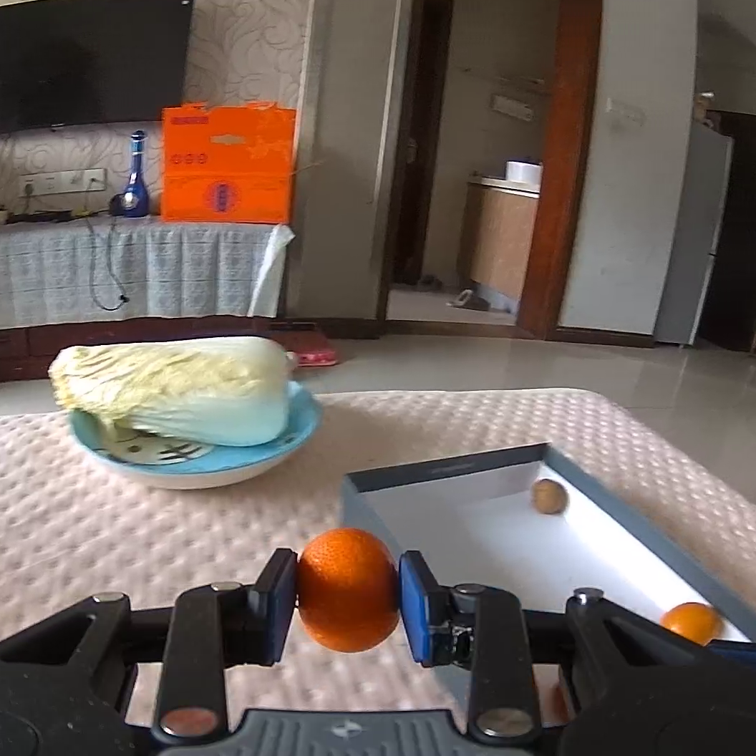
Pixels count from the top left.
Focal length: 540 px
Looking at the cabbage, how wide is it? Tell me briefly. Answer: The breadth of the cabbage is about 73 mm.
Report the point-to-point distance between the light blue plate near (144, 452) and the cabbage near (216, 391). Tell me briefly. Answer: distance from the light blue plate near (144, 452) to the cabbage near (216, 391) is roughly 84 mm
how far away is the light blue plate from the camera in this shot
Tell me briefly. Answer: The light blue plate sits 408 mm from the camera.
What distance is the cabbage from the camera at? Tell me briefly. Answer: The depth of the cabbage is 385 mm.
